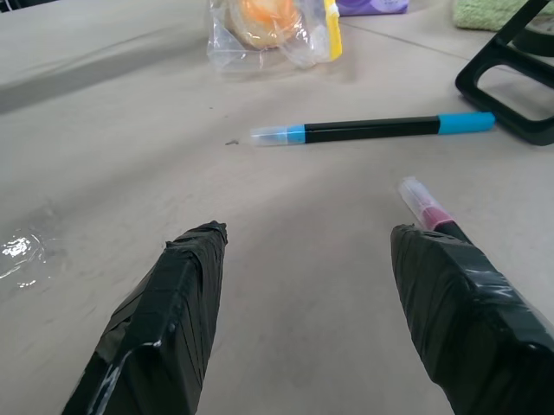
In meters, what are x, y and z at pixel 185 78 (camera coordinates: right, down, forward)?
(-0.077, -0.113, 0.296)

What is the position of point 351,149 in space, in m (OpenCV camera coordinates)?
(0.047, -0.036, 0.207)

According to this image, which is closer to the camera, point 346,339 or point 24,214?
point 346,339

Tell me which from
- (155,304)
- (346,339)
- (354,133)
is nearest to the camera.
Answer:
(155,304)

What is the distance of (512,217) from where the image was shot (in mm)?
156

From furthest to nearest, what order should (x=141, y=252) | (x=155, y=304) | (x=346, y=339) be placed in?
(x=141, y=252)
(x=346, y=339)
(x=155, y=304)

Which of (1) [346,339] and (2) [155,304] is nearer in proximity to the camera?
(2) [155,304]

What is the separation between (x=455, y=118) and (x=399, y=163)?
0.052 metres

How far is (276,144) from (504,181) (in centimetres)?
12.6

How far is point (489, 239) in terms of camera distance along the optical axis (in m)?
0.149

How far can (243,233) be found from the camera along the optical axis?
16.5cm

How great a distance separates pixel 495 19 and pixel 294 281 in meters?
0.323

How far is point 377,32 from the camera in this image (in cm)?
33.5

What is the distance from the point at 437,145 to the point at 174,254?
0.180m

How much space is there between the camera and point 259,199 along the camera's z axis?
182 mm

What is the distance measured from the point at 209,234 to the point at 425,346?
0.196ft

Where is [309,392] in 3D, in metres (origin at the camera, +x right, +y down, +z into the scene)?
(0.012, 0.060, 0.110)

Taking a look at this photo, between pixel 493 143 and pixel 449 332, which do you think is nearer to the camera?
pixel 449 332

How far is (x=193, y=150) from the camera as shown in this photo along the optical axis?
0.720 feet

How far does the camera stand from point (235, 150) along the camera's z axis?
215 mm

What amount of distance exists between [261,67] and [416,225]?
0.203 meters

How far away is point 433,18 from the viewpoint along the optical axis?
1.148 ft

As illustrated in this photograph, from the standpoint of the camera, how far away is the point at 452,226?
0.491 ft
